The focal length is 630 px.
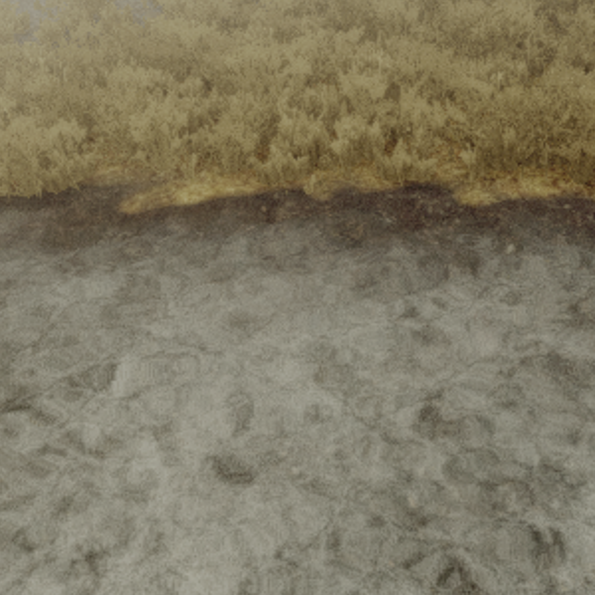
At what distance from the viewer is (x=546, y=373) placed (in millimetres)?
3746

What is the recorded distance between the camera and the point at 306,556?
313 cm

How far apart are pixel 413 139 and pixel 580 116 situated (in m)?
1.22

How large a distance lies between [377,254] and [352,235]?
10.6 inches

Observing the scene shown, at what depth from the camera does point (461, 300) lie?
419cm

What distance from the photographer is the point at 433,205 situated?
488 centimetres

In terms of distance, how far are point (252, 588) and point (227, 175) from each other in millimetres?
3269

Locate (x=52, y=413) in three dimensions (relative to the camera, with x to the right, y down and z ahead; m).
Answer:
(-1.42, 0.64, 3.74)

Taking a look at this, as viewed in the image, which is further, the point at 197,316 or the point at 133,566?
the point at 197,316

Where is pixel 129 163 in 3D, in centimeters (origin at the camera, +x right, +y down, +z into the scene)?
(-155, -124, 563)

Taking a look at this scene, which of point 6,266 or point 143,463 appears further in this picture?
point 6,266

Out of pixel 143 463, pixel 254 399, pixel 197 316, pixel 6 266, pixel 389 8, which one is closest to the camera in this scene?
pixel 143 463

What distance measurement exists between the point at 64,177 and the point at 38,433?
99.1 inches

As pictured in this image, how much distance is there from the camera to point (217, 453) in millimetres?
3504

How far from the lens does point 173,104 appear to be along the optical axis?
18.8ft

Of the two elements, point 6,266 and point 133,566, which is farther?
point 6,266

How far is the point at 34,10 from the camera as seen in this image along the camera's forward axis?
921 cm

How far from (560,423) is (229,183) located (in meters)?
3.00

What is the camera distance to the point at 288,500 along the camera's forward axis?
3310mm

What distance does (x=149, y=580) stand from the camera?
309cm

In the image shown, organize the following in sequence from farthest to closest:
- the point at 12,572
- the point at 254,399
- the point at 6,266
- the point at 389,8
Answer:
1. the point at 389,8
2. the point at 6,266
3. the point at 254,399
4. the point at 12,572

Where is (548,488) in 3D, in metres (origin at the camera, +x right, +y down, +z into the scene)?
(1.14, 0.84, 3.30)

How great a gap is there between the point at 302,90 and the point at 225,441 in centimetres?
400
